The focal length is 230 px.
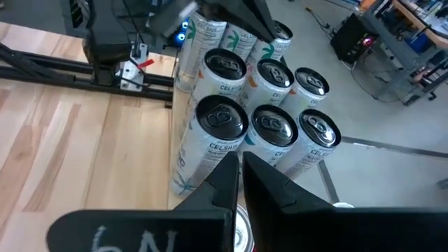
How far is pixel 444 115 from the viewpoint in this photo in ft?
10.347

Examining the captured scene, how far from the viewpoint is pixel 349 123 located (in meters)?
2.299

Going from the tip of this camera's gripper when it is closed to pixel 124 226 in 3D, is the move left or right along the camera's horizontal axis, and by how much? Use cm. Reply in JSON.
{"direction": "left", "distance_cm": 2.6}

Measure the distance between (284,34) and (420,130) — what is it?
3246mm

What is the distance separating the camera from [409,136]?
8.299 ft

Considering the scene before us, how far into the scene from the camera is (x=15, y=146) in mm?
416

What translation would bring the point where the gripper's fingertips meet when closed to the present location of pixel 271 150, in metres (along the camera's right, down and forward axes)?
(0.037, 0.007, 0.114)

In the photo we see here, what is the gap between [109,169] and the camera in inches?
17.66

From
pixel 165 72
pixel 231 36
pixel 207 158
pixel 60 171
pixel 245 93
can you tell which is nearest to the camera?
pixel 207 158

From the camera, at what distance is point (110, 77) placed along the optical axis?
0.532 metres

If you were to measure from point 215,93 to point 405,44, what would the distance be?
3.511 metres

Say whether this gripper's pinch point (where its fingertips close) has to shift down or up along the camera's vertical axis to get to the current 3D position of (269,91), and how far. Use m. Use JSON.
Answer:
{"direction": "up", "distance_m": 0.060}

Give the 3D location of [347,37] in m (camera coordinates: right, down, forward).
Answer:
(1.698, -1.179, 3.065)

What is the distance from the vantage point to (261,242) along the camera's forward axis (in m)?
0.076

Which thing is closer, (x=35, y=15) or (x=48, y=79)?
(x=48, y=79)

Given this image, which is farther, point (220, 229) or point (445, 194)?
point (445, 194)

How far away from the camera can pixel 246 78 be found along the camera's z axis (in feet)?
1.006

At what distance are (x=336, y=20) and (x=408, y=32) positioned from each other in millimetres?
1353

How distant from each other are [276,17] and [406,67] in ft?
5.873

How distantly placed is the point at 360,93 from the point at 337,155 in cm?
124.3

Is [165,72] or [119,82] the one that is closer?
[119,82]

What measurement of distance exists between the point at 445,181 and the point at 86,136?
9.738 ft

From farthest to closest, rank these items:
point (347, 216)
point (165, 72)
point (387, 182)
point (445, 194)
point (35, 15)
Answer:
point (445, 194), point (387, 182), point (35, 15), point (165, 72), point (347, 216)

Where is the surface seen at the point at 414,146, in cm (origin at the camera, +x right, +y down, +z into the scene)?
(208.5, 23.6, 244.0)

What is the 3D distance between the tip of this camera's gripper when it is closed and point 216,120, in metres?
0.111

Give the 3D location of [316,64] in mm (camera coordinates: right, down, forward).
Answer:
(1174, -747, 2847)

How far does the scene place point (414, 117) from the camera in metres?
2.846
